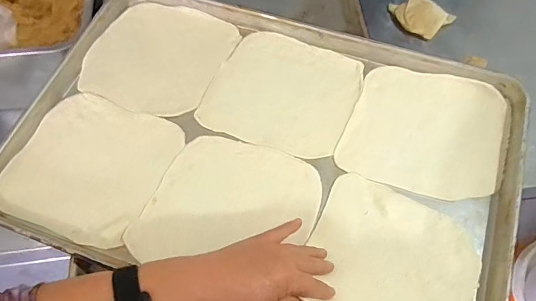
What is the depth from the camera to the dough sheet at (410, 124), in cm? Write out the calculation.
Edges: (339, 139), (499, 171)
Actual size across the line of sight ≈ 21.3 cm
Size in pixels = √((499 - 339)² + (171 - 139)²) = 163 px
Focal length ≈ 400 px
Depth = focal length · actual size / size in pixels = 400 · 21.3 / 163 = 52.3 cm
